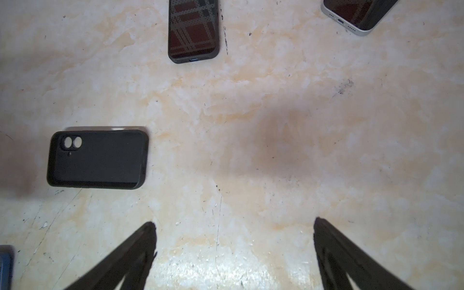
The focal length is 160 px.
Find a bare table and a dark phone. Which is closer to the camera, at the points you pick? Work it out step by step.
Bare table: at (276, 113), depth: about 20.2 cm
Dark phone: at (193, 30), depth: about 23.0 cm
Compare the depths: 20.2 < 23.0
Answer: bare table
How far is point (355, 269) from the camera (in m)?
0.06
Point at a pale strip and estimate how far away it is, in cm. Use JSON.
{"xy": [105, 128], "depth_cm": 23.9}
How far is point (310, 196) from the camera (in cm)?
18.1
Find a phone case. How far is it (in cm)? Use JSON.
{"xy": [98, 158], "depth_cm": 22.9}
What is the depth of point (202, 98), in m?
0.22
